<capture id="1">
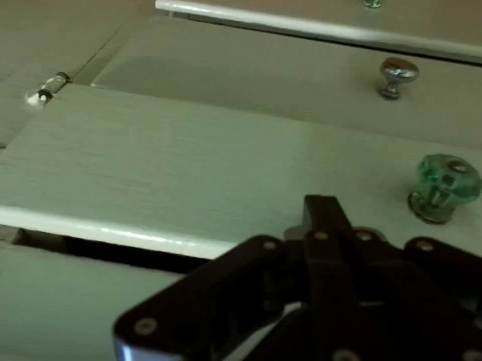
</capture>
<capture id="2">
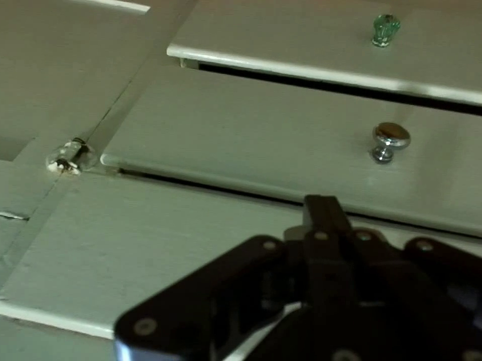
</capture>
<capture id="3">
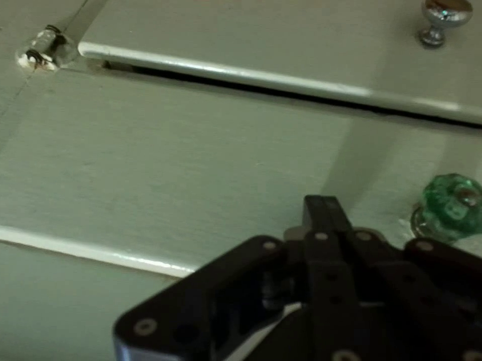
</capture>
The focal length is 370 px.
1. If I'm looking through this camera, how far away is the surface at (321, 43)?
235 millimetres
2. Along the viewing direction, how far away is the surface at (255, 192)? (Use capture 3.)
189 millimetres
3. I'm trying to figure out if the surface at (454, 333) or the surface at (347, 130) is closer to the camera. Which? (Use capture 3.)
the surface at (454, 333)
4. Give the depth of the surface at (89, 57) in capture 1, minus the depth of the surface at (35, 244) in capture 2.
77 millimetres
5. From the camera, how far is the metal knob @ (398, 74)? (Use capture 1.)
284 millimetres
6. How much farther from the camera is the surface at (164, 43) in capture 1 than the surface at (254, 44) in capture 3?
101 millimetres
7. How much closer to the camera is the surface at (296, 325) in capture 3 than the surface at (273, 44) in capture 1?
262 millimetres
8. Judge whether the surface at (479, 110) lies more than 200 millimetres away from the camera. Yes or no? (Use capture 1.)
yes
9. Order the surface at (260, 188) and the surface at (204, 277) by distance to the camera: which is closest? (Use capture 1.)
the surface at (204, 277)
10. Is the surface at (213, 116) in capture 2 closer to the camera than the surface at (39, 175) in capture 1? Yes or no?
no
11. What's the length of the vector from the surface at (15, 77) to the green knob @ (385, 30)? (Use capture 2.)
393 millimetres
